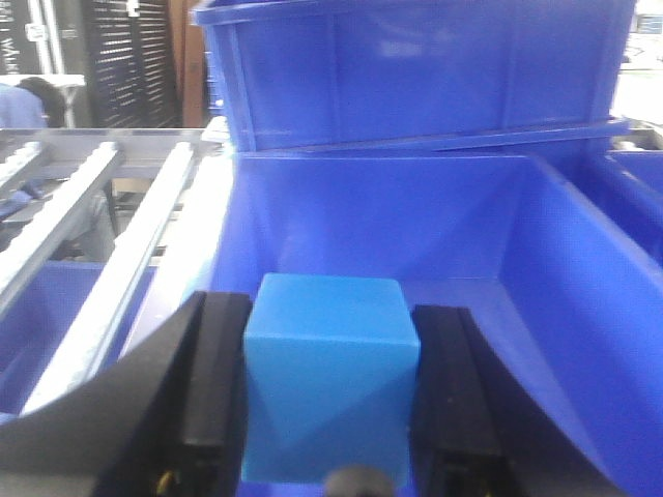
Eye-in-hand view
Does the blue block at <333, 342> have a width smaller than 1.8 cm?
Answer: No.
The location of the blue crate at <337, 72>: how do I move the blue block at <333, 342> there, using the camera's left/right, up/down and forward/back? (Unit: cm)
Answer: Right by 2 cm, then up by 19 cm, then forward by 45 cm.
